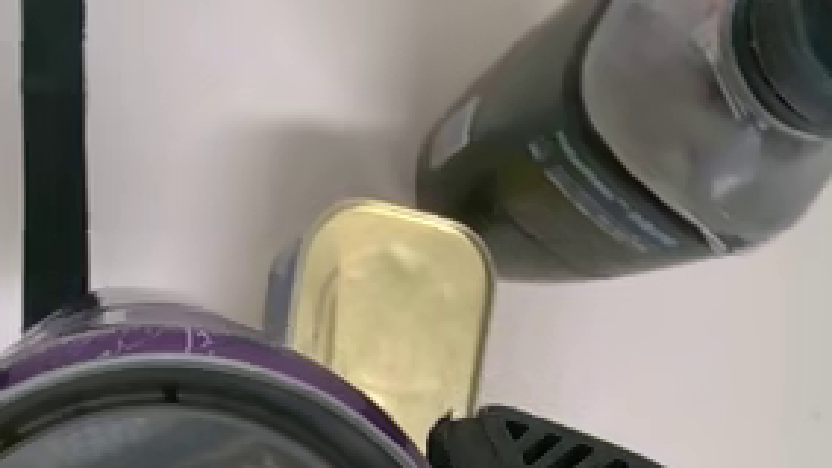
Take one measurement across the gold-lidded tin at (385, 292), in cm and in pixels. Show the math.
Physical span ≈ 6.0 cm
Edge pixels: (307, 233), (481, 364)
Span in the image = √((481 - 307)² + (364 - 233)²) = 218 px
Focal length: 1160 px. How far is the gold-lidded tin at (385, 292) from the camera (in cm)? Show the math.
Depth = focal length × physical span / span in the image = 1160 × 6.0 / 218 = 31.9 cm
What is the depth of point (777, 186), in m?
0.250
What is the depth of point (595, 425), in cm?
37.8
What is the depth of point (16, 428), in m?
0.094
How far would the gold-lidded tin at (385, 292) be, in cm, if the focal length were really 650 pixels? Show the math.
Depth = focal length × physical span / span in the image = 650 × 6.0 / 218 = 17.9 cm
